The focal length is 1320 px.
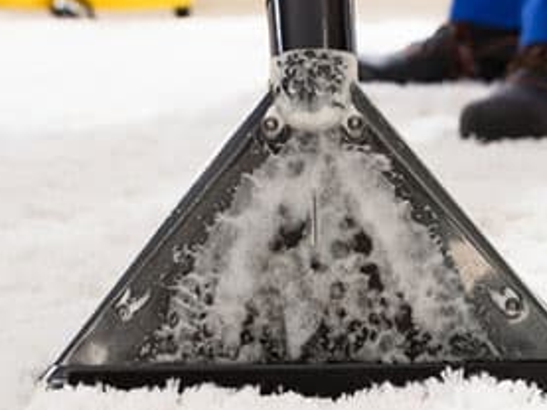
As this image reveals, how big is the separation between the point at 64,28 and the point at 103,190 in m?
1.25

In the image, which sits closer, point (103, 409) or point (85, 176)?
point (103, 409)

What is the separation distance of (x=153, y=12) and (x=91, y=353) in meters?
1.96

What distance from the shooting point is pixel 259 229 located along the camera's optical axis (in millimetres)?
514

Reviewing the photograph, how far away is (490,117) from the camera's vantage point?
1055 mm

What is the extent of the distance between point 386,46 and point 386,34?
155 mm

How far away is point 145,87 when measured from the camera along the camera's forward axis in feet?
4.71

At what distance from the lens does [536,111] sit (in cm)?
106

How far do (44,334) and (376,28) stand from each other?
5.00ft

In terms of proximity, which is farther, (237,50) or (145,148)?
(237,50)

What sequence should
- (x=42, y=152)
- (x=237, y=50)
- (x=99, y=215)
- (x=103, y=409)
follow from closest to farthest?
(x=103, y=409) → (x=99, y=215) → (x=42, y=152) → (x=237, y=50)

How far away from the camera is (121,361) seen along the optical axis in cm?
52

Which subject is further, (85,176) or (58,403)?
(85,176)

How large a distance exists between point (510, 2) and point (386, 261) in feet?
3.04

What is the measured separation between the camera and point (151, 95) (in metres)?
1.38

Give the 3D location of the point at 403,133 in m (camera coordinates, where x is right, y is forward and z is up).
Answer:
(0.11, 1.10, 0.06)

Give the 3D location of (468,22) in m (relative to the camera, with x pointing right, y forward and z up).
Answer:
(0.21, 1.41, 0.20)

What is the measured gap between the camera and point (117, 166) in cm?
100

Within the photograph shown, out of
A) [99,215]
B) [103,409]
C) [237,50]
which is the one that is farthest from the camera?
[237,50]

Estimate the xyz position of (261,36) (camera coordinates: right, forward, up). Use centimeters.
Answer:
(-2, 196, 25)

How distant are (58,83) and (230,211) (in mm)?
1004

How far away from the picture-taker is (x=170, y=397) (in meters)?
0.51

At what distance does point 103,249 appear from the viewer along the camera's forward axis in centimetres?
76
